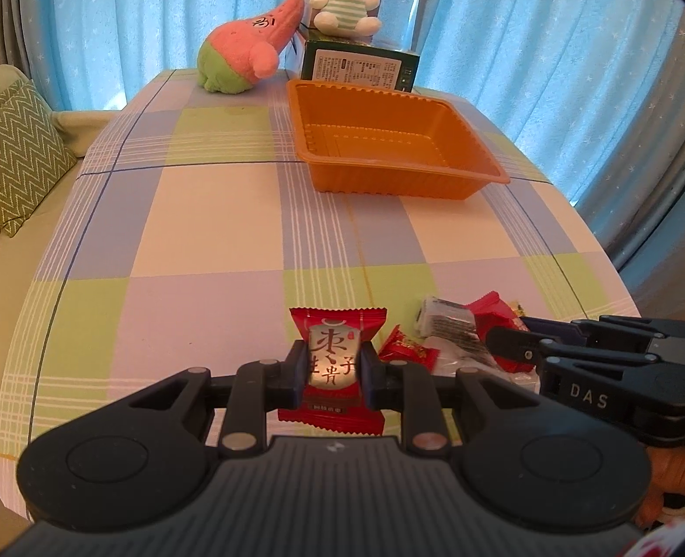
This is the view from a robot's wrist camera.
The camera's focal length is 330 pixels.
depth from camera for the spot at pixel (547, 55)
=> Around 609 mm.
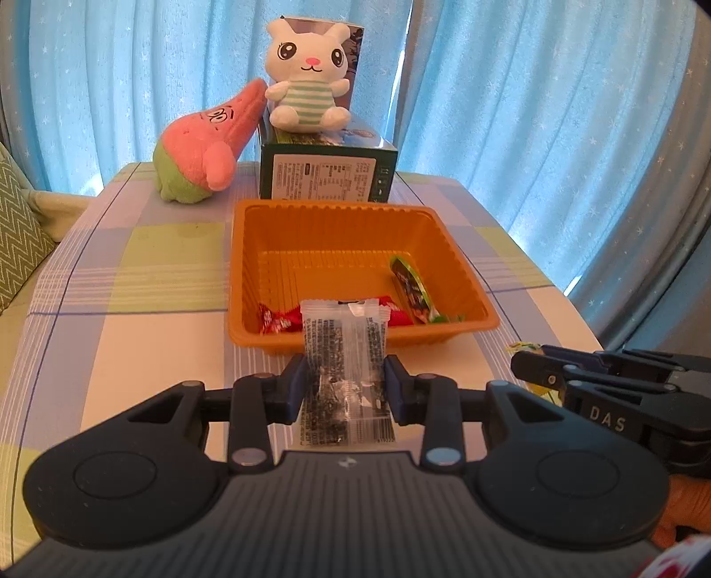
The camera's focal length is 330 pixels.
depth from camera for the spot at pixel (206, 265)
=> Around 397 mm.
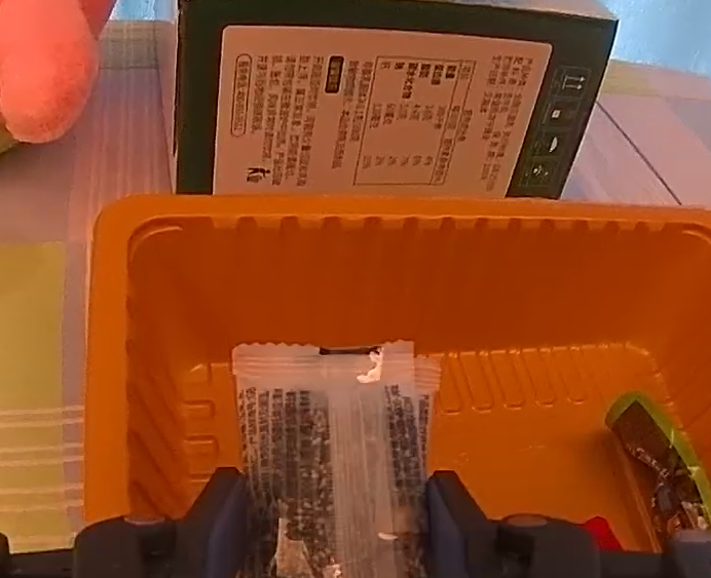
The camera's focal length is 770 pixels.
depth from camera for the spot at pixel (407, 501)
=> Around 148 mm.
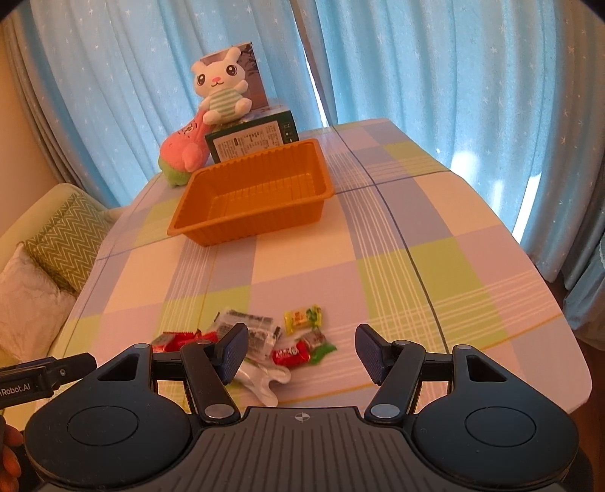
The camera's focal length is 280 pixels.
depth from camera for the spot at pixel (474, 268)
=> Around 314 mm.
